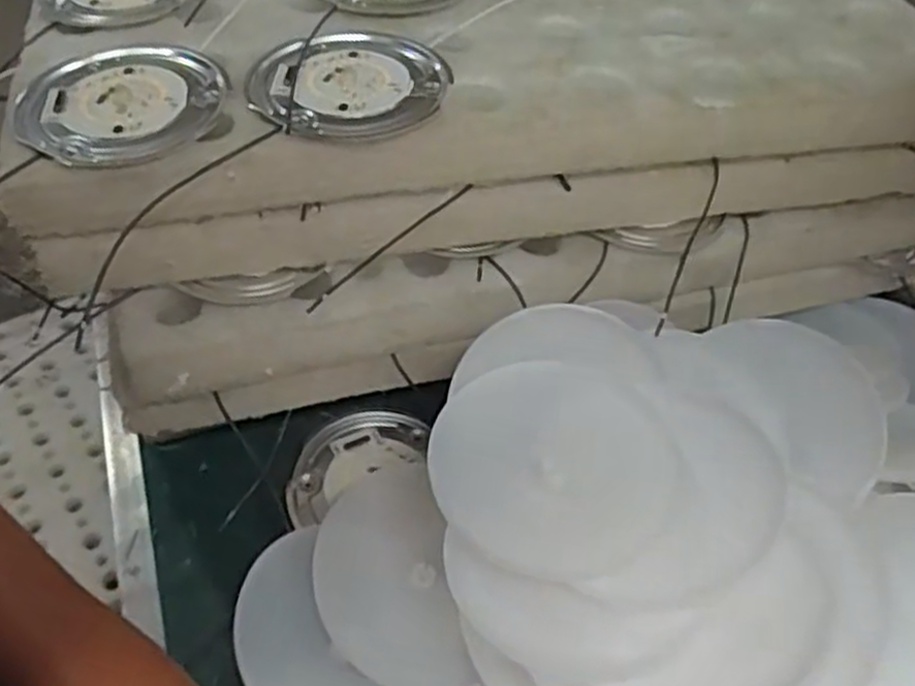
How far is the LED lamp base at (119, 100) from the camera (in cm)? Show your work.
Edges: (13, 129), (228, 85)
Real size ≈ 11.2 cm
Apparent size = sqrt((228 - 13)^2 + (129 - 85)^2) = 219 px
Focal length ≈ 810 px
Depth = focal length * real size / apparent size = 810 * 11.2 / 219 = 41.4 cm
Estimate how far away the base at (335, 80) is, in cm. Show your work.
Edges: (244, 84), (450, 84)
Real size ≈ 10.7 cm
Apparent size = 450 - 244 = 206 px
Depth = focal length * real size / apparent size = 810 * 10.7 / 206 = 42.1 cm
